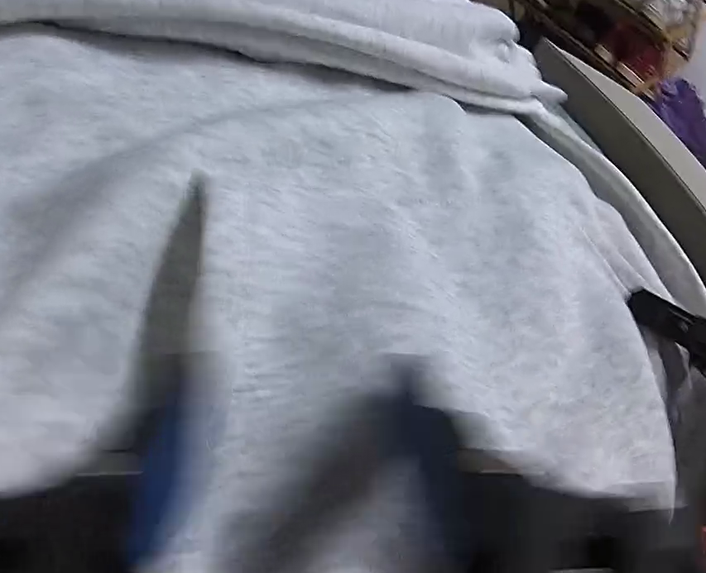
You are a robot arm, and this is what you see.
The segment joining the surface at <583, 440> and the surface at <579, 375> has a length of 3.2 centimetres.
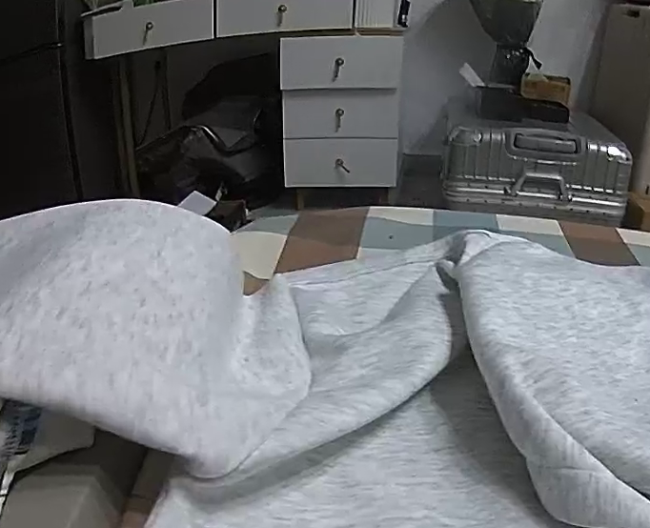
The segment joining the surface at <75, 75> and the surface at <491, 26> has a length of 128.6 centimetres.
